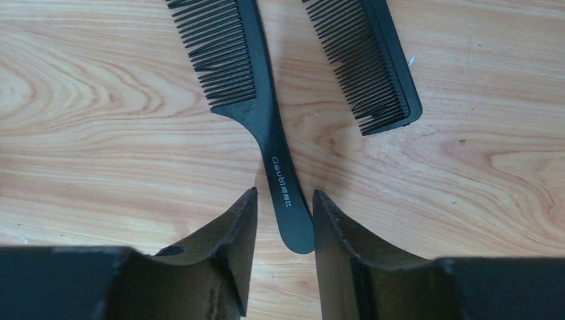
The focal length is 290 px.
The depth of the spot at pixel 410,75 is 11.5 centimeters.
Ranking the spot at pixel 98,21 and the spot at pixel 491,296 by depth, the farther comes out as the spot at pixel 98,21.
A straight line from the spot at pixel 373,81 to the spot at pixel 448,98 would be 3.2 centimeters long.
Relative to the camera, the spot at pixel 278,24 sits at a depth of 11.6 centimeters.
